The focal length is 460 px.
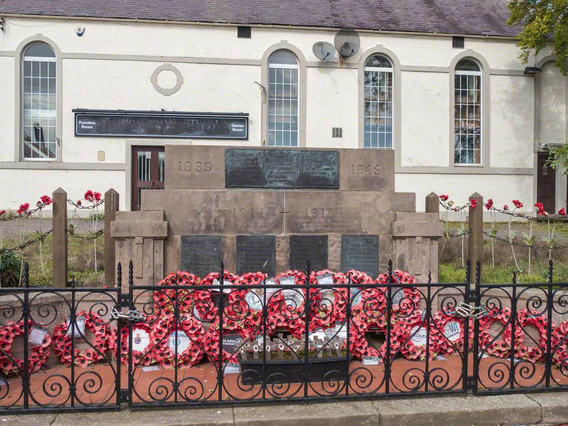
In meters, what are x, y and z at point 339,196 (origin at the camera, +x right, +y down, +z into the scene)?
(0.76, -0.23, 6.27)

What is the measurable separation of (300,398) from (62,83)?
1507cm

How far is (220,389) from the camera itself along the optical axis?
3.70 metres

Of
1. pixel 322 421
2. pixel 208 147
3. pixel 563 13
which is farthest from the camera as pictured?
pixel 563 13

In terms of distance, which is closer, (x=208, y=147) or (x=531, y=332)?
(x=531, y=332)

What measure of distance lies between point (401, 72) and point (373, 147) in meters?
2.90

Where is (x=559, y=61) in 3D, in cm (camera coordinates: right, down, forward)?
(949, -523, 1590)

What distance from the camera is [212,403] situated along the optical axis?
370 centimetres

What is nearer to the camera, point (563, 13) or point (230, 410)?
point (230, 410)

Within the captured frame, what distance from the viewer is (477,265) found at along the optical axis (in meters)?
4.04

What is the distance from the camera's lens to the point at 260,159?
20.5 feet

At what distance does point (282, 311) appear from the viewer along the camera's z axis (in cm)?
499

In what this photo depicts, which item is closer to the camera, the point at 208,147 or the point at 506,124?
the point at 208,147

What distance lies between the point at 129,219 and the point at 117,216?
0.15 meters

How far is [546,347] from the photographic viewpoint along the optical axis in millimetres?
4207

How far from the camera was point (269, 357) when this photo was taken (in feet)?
14.4

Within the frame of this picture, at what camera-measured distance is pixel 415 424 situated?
3.62m

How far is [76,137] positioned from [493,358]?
14.5 m

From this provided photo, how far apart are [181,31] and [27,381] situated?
47.6 ft

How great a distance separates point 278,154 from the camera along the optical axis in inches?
248

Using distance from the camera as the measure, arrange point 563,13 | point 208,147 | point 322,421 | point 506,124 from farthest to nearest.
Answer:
point 506,124
point 563,13
point 208,147
point 322,421

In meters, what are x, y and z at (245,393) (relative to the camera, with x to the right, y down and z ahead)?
(-0.33, 1.58, 4.04)

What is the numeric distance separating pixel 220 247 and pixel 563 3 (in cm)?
1412
